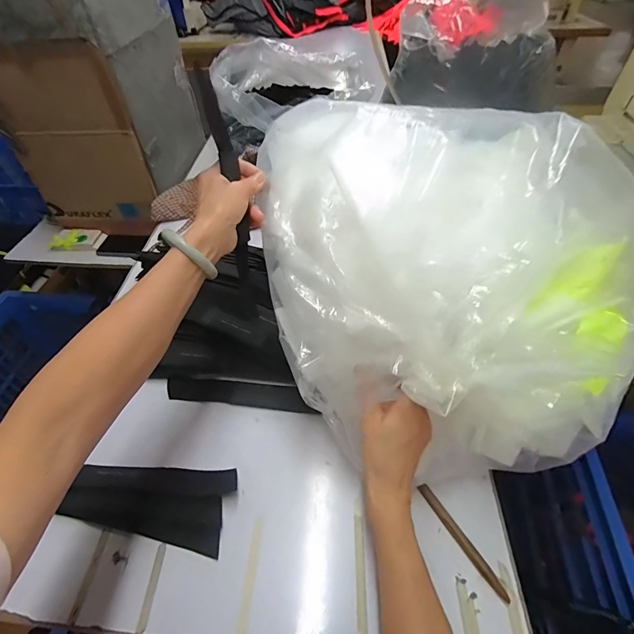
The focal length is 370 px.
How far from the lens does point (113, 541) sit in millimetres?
425

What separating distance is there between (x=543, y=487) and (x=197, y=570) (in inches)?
35.56

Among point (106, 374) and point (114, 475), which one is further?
point (114, 475)

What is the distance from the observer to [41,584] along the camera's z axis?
391 millimetres

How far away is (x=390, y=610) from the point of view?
32.8cm

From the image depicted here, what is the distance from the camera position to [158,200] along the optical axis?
0.808 m

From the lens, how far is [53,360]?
0.891 feet

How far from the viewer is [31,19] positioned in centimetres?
54.9

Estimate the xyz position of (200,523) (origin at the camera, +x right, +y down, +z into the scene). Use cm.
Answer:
(-14.0, 24.1, 44.0)

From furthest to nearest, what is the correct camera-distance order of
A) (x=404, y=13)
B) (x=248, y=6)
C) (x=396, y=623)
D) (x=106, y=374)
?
(x=248, y=6) > (x=404, y=13) > (x=396, y=623) > (x=106, y=374)

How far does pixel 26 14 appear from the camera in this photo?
1.771ft

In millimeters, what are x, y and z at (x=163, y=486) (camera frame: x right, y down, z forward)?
(-195, 211, 464)

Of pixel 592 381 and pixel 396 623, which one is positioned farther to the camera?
pixel 592 381

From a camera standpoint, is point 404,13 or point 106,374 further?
point 404,13

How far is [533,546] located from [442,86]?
110.1 cm

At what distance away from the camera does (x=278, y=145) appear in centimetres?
43.8

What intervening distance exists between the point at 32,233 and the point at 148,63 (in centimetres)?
53.0

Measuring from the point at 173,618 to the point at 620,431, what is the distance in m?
1.125

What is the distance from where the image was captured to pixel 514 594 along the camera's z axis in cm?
40.5

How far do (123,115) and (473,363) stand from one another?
758mm

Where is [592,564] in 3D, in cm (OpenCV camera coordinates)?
(50.2, 45.3, 74.5)

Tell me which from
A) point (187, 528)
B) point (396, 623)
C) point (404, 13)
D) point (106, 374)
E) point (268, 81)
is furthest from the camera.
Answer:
point (268, 81)

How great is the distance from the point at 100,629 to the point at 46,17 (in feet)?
2.845
